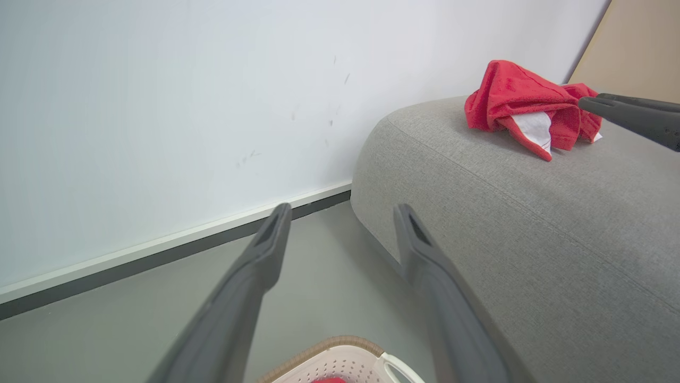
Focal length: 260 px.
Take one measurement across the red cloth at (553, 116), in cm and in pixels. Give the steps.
True size ≈ 18.2 cm
Endpoints: (481, 86), (595, 135)
Size in the image = sqrt((595 - 481)^2 + (135 - 86)^2) = 124 px
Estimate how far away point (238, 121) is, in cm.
45.3
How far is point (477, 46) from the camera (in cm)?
68.3
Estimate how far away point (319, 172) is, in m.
0.63
